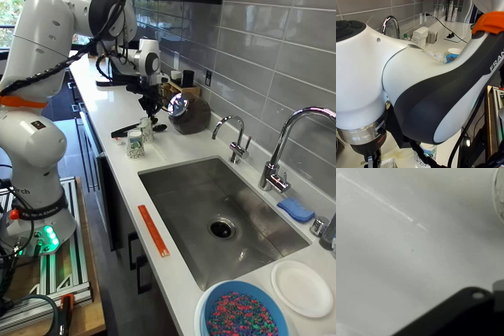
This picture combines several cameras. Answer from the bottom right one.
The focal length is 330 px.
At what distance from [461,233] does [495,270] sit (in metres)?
0.048

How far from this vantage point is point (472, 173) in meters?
0.265

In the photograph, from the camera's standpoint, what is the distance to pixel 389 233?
0.299 m

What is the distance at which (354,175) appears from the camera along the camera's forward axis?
11.12 inches

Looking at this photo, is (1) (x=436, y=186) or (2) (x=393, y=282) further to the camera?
(2) (x=393, y=282)

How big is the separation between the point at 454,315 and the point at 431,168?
18.4 cm

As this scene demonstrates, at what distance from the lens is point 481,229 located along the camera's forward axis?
0.283 metres

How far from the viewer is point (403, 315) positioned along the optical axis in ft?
1.093

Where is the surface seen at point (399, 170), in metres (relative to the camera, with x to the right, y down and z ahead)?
(-0.016, -0.067, 0.275)

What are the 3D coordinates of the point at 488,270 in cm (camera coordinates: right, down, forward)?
(6.4, 1.8, 29.9)

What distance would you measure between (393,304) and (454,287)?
63mm

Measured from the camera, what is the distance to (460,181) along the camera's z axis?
269mm

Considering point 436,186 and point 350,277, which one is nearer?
point 436,186

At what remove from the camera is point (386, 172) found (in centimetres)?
27.7

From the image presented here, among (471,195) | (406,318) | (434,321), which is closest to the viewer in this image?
(434,321)

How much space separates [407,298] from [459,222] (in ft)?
0.307

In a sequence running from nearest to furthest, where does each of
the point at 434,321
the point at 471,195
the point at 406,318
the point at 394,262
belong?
the point at 434,321, the point at 471,195, the point at 394,262, the point at 406,318

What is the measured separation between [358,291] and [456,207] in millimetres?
127

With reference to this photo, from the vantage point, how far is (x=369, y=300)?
0.331 meters

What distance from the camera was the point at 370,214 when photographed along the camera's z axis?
29.5 cm

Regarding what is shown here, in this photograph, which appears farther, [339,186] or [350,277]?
[350,277]

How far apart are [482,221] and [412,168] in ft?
0.245

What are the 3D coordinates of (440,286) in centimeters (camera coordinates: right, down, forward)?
(2.0, 3.3, 31.3)
